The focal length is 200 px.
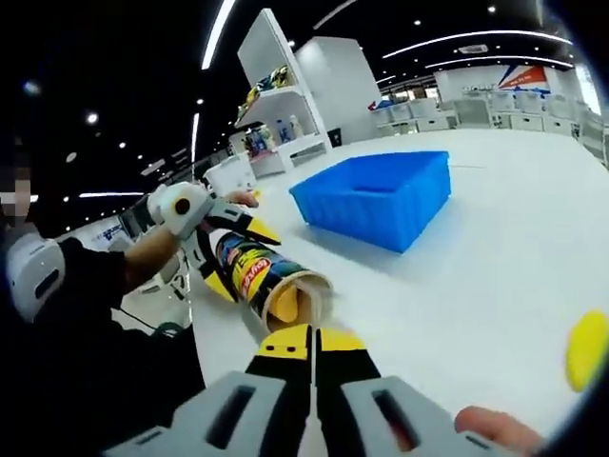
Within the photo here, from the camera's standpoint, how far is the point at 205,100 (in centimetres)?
321.4

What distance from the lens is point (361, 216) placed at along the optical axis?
0.782 feet

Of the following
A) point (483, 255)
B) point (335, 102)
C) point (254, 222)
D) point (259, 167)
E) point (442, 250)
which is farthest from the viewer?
point (335, 102)

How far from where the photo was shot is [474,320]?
4.19 inches

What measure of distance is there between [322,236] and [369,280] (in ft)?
0.446

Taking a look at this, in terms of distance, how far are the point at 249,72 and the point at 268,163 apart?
3.494ft

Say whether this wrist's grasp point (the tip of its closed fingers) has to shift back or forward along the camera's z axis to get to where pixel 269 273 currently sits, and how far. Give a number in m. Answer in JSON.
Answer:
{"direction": "forward", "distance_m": 0.029}

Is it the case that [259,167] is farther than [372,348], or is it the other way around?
[259,167]

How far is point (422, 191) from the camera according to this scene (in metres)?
0.197

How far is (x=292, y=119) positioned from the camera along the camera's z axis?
1209 millimetres

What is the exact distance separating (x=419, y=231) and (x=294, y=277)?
0.520ft

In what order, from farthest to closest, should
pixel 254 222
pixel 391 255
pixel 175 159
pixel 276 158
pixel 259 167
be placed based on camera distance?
pixel 175 159
pixel 259 167
pixel 276 158
pixel 254 222
pixel 391 255

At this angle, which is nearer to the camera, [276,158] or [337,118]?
[276,158]

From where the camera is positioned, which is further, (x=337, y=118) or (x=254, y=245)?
(x=337, y=118)

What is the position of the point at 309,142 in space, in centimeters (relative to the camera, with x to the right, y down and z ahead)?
(-3.3, -55.9, 120.6)

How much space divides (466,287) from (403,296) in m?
0.061

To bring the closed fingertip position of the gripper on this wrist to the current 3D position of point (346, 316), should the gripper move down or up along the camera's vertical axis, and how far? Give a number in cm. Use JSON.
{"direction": "down", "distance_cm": 2.5}

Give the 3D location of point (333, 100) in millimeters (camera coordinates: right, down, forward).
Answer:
(275, -1897, 2511)

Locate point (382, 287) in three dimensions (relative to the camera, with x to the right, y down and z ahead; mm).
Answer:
(66, 57, 184)

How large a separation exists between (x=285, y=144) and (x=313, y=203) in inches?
37.56

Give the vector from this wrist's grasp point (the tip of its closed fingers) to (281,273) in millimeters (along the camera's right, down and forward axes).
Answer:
(-37, -21, 24)

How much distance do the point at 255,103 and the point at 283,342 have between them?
1345mm

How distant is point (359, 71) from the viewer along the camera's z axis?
258.1 cm

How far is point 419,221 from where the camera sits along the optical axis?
20.8cm

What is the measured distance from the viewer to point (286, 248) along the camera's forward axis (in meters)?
0.332

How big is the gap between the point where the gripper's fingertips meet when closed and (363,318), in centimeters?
5.2

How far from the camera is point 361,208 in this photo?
228 mm
